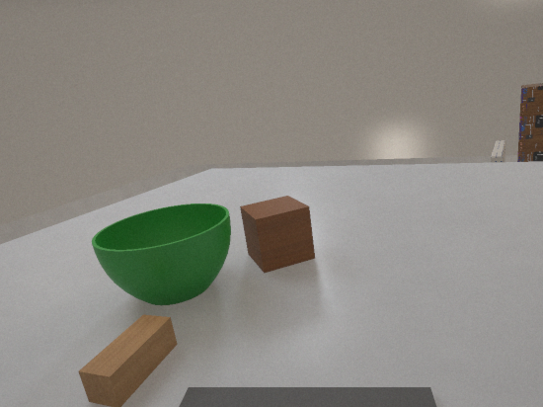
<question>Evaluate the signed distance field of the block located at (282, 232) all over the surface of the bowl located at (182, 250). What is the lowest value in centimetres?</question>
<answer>1.8 cm</answer>
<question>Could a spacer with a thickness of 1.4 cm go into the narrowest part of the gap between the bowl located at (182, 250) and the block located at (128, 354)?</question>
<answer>yes</answer>
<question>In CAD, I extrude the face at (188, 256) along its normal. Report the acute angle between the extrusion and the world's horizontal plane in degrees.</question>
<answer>7°</answer>
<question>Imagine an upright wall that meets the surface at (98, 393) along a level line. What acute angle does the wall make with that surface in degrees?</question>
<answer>0°</answer>
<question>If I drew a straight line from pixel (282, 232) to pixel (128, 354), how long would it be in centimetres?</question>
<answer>15.3 cm</answer>
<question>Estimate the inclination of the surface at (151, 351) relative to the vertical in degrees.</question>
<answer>0°</answer>
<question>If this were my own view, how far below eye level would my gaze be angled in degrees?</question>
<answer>16°</answer>
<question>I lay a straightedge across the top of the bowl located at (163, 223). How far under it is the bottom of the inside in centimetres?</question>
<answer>5.2 cm</answer>
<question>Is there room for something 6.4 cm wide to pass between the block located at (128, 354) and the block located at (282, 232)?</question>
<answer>yes</answer>
